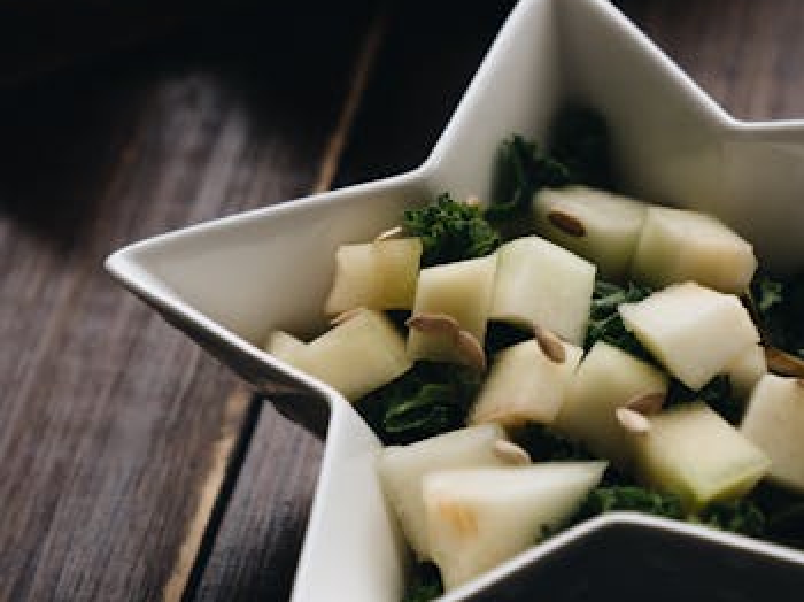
Question: Along the viewing direction, how far away is the star-shaped white bowl located at (619, 566)? Roughly is fine.
Answer: Roughly 63 cm.

Question: The star-shaped white bowl located at (619, 566) is how far from the diced melon located at (497, 511)? Roughly is fine.
Answer: It's about 3 cm.

Question: Need the diced melon located at (497, 511)'s length. Roughly is fine.
Answer: Approximately 4 cm.

